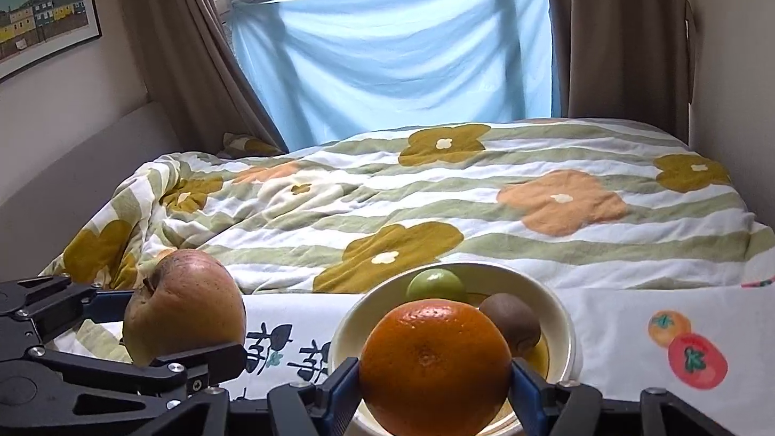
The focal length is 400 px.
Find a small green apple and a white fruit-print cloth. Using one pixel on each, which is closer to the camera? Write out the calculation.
Small green apple: pixel (435, 285), depth ≈ 34.3 cm
White fruit-print cloth: pixel (746, 396), depth ≈ 24.5 cm
Depths: 24.5 < 34.3
Closer: white fruit-print cloth
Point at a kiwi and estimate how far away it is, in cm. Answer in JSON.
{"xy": [512, 319], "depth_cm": 31.4}
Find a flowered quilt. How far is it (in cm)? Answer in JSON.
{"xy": [427, 199], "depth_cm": 94.5}
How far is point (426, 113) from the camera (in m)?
1.540
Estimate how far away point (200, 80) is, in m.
1.384
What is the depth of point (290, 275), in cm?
81.9
